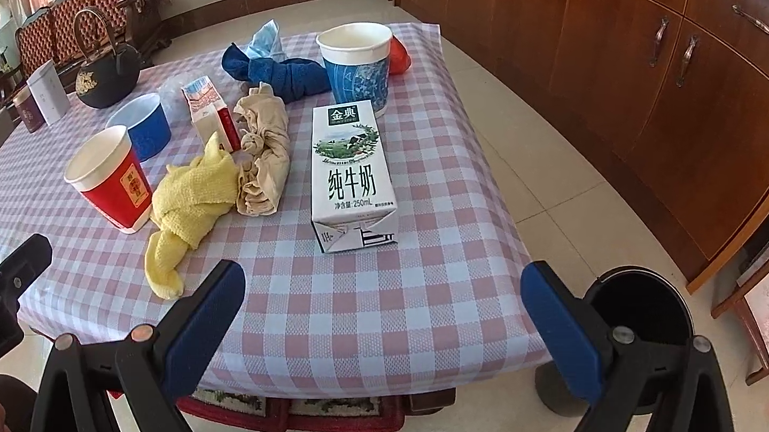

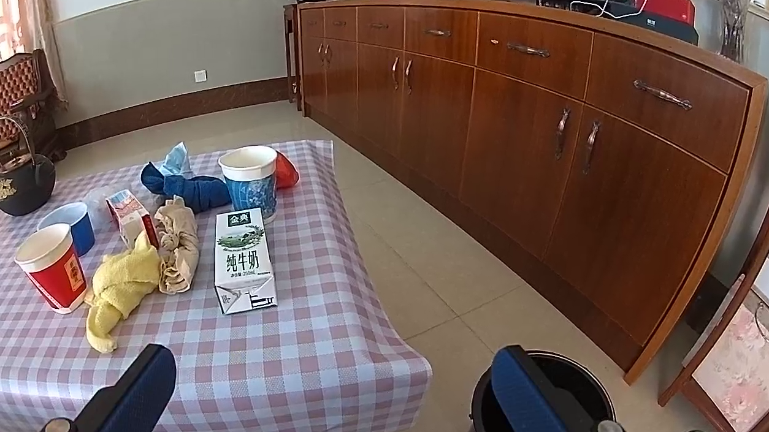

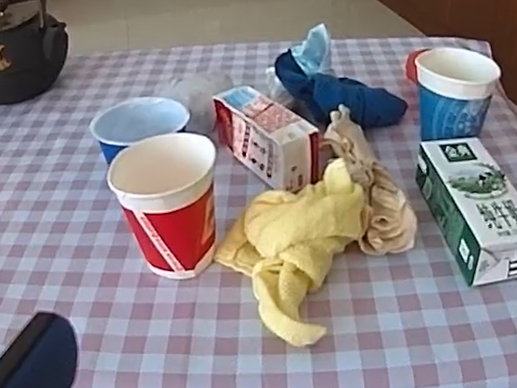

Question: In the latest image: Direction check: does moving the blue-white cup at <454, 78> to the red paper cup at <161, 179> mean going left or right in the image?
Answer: left

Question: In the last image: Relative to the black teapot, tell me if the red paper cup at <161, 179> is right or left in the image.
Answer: right

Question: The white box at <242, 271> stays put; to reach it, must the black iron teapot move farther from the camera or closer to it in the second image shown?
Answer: closer

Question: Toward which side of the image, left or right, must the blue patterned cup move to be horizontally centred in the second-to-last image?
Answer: right

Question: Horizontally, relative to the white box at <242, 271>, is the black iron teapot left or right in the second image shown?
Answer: left

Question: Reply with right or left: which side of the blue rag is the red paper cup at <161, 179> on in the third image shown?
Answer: left

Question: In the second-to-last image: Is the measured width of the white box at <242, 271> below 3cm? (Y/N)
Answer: N.

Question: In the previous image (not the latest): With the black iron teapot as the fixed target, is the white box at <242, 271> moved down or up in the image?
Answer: up

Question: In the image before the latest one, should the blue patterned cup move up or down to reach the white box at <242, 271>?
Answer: down

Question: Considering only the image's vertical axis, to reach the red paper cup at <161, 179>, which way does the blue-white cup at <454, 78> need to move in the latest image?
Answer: down

